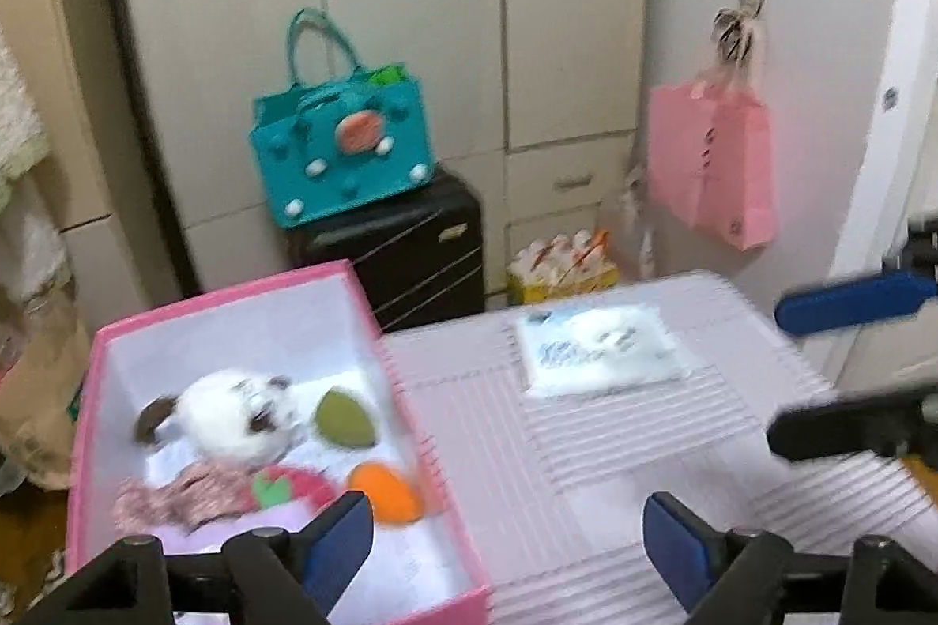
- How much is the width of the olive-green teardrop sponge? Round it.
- Roughly 5 cm.
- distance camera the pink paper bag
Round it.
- The camera is 101 cm from the pink paper bag.
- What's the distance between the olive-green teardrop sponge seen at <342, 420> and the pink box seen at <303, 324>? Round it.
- 9 cm
